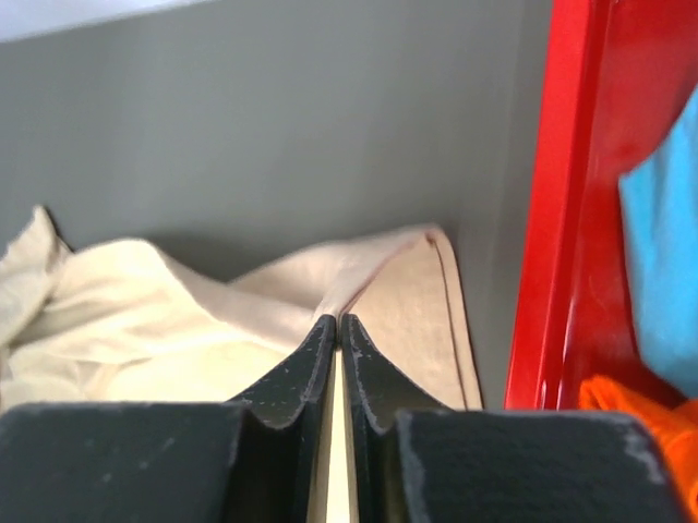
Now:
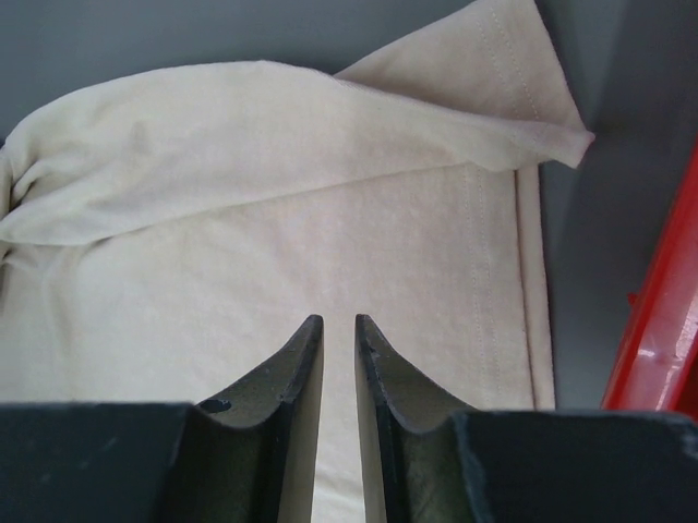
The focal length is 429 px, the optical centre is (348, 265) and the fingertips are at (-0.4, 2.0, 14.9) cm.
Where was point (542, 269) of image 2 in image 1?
[473, 372]
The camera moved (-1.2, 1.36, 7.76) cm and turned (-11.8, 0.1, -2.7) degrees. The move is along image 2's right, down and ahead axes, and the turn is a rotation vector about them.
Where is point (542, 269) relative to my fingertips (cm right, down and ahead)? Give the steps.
In image 1: (473, 372)
Lens distortion: small
Without the rotation = (473, 372) rotated by (11.8, -0.1, 2.7) degrees = (465, 287)
Parallax in x = 465 − 542 = -77 px
Pixels from centre = 465 − 348 = 117 px
Depth = (focal length × move right − pixels from centre × move ahead) / parallax = (429 × (-1.2) − 117 × 7.76) / (-77) = (-514.8 − 907.92) / (-77) = -1422.72 / (-77) = 18.5 cm
Right of the camera = (x − centre x) × depth / focal length = (542 − 348) × 18.5 / 429 = 8.4 cm
Down from the camera = (y − centre y) × depth / focal length = (269 − 265) × 18.5 / 429 = 0.2 cm
Offset = (right, down, depth) − fingertips = (8.4, 0.2, 18.5) − (-0.4, 2.0, 14.9) = (8.8, -1.8, 3.6) cm
Between the fingers? no
